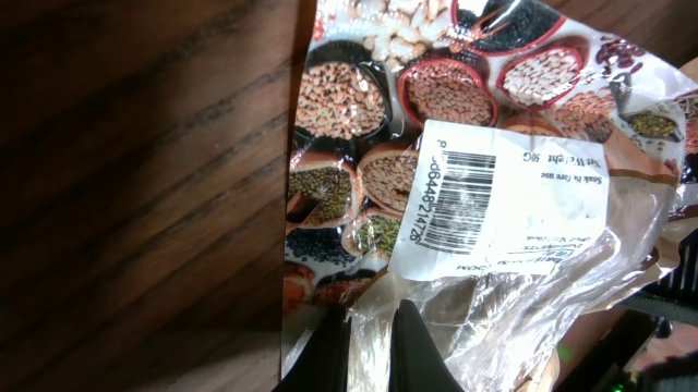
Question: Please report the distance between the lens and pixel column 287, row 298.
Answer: 8.2 cm

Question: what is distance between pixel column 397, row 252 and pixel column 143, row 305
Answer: 5.4 cm

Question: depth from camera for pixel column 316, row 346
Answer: 7.1 cm

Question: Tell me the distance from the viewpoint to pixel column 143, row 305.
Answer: 6.3 cm

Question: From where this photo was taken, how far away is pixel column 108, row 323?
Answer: 6.1 cm

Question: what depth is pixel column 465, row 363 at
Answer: 11.5 cm

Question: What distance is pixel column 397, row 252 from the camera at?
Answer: 8.6 cm

